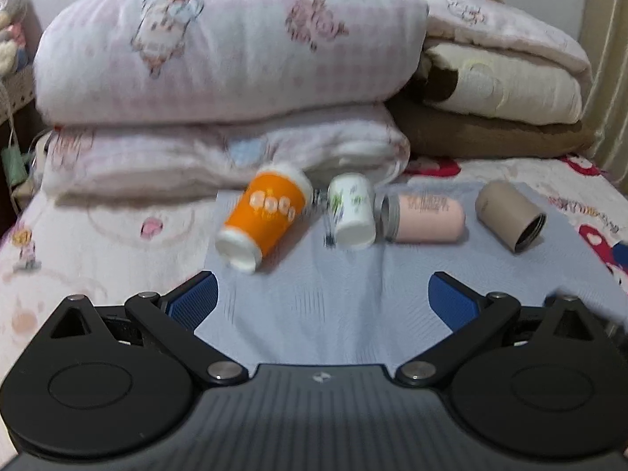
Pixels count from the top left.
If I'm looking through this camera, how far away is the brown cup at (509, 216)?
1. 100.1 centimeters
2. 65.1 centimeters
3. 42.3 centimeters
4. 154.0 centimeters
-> 3.
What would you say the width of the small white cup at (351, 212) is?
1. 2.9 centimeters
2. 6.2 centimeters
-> 2.
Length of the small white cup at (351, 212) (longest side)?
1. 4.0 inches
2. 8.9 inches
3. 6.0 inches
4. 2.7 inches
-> 1.
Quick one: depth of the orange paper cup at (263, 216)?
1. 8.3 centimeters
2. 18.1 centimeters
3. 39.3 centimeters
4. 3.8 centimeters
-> 3.
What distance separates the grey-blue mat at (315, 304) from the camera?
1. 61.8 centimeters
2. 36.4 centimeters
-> 2.
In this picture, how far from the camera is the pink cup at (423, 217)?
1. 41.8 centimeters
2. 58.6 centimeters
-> 1.
